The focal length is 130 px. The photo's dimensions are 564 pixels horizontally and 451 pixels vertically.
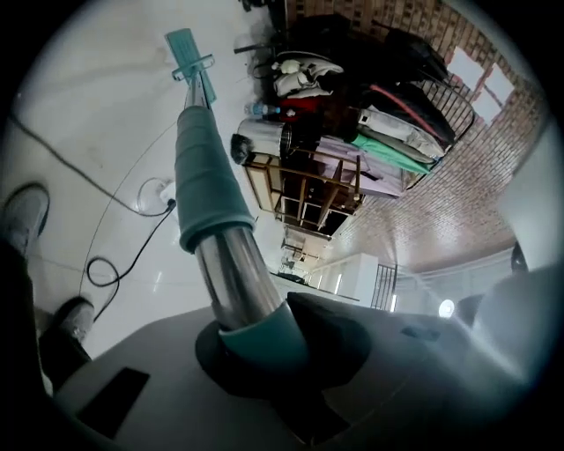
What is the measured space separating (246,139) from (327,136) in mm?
665

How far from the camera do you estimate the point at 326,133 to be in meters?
0.933

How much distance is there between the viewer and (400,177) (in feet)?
2.809

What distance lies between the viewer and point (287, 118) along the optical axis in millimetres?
785

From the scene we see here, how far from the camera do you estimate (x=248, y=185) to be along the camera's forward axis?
996 mm

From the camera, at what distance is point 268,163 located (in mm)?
841

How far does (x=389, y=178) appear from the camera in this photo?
87.6 centimetres

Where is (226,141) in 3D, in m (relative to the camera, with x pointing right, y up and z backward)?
(-0.302, 0.459, -0.633)

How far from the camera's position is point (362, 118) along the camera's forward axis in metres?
0.536

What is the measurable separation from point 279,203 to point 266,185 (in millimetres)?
338

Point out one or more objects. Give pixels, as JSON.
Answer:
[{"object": "floor", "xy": [79, 114]}, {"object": "mop handle", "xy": [231, 269]}]

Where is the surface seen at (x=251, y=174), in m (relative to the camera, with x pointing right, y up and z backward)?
(-0.213, 0.362, -0.922)

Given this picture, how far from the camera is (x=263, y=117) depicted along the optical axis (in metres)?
0.715

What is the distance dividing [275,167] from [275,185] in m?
0.220
